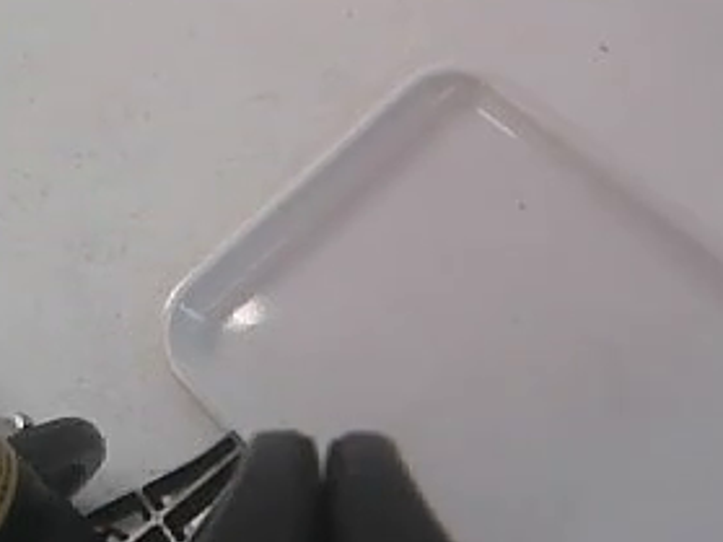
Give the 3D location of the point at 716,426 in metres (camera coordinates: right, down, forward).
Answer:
(0.137, 0.060, 0.504)

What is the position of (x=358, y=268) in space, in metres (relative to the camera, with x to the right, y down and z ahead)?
(-0.001, -0.001, 0.550)

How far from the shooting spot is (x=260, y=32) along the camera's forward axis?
611 millimetres

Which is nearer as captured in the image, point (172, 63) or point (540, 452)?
point (540, 452)

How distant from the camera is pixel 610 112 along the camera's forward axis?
0.567 meters

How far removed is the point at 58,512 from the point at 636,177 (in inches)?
11.04

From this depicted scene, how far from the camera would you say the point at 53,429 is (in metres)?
0.475

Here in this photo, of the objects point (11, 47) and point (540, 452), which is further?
point (11, 47)

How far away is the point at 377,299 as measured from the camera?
1.779ft

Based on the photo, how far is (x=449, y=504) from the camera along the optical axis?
1.639 feet

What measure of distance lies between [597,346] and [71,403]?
22.1cm

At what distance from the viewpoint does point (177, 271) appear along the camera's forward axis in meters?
0.563

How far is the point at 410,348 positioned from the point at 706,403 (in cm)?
11.7

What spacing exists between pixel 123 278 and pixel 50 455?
0.403 feet

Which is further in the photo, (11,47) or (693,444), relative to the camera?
(11,47)

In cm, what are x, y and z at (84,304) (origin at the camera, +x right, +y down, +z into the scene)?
(-12.3, 1.5, 56.1)

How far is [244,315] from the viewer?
54.7 centimetres

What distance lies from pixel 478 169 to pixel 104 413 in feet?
0.632

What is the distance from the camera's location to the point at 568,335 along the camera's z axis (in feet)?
1.720

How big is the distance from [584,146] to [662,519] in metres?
0.162

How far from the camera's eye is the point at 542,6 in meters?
0.595
